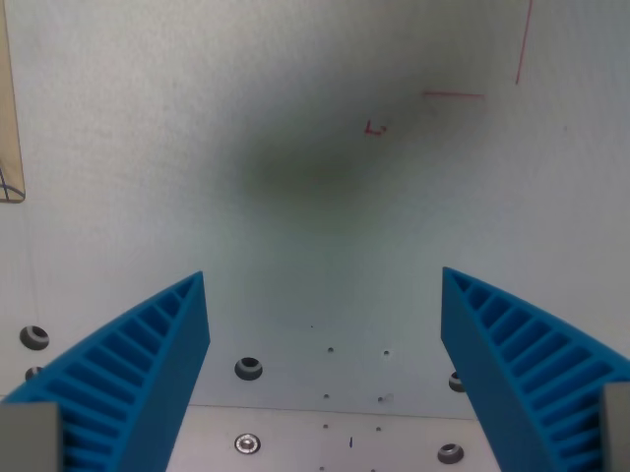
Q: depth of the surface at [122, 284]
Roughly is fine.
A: The depth of the surface at [122, 284] is 37 centimetres.
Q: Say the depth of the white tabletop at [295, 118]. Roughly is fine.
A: Along the camera's viewing axis, the white tabletop at [295, 118] is 33 centimetres out.
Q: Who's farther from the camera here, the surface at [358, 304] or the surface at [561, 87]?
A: Comparing how far the surface at [358, 304] and the surface at [561, 87] are from the camera, the farther is the surface at [358, 304].
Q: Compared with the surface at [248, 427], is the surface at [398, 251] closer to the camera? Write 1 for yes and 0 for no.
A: 1
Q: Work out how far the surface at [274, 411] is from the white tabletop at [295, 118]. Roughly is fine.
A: Measured in 3D, the distance from the surface at [274, 411] to the white tabletop at [295, 118] is 21 centimetres.
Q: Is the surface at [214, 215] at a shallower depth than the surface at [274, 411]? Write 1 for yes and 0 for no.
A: 1
